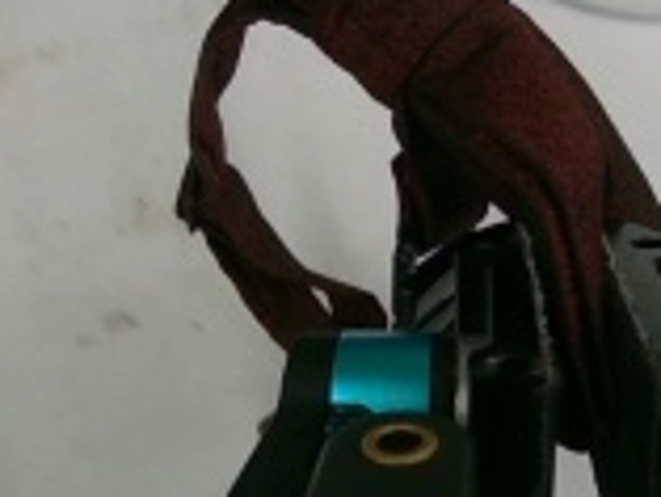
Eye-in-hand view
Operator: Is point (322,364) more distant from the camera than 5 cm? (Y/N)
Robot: Y
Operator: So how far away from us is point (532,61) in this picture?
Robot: 9.1 cm
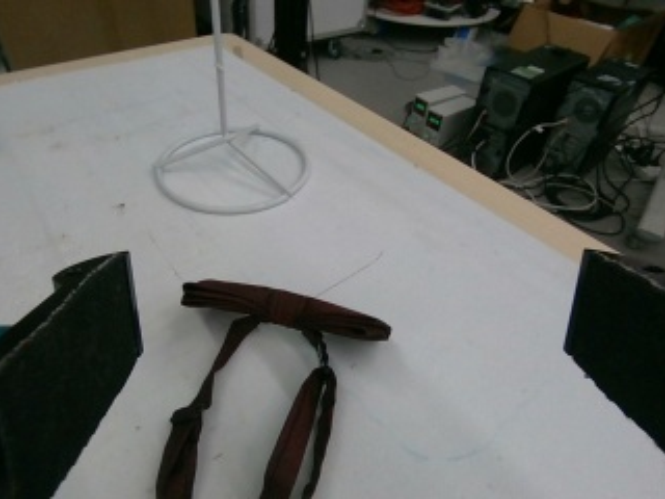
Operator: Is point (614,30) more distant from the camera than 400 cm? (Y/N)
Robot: N
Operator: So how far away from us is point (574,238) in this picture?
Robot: 39.6 cm
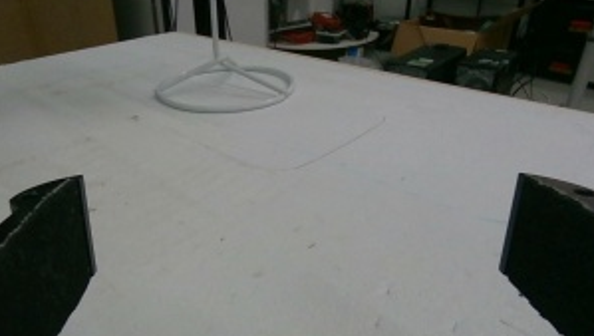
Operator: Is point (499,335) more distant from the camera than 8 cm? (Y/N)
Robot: Y
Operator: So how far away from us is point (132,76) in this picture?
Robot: 47.1 cm
